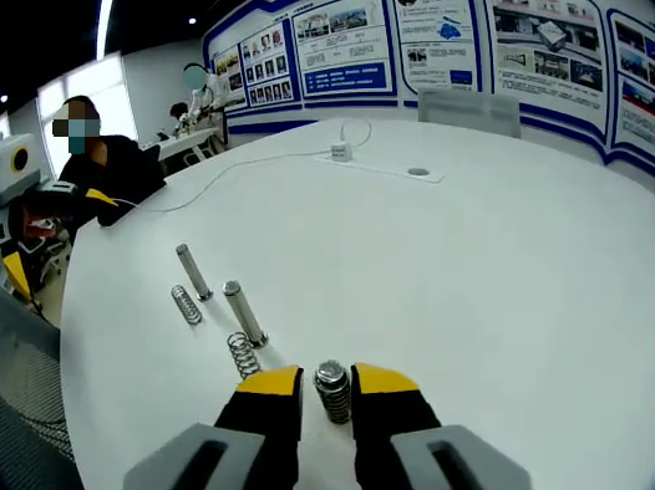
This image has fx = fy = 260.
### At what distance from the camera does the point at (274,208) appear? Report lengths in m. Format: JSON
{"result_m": 0.379}

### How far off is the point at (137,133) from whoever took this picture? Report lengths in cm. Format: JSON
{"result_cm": 324.3}

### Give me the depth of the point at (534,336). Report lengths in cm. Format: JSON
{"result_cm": 14.4}

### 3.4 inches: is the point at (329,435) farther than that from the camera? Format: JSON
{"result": true}

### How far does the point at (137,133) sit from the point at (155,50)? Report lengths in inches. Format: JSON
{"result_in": 61.9}

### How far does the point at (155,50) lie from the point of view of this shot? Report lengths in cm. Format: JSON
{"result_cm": 282.5}

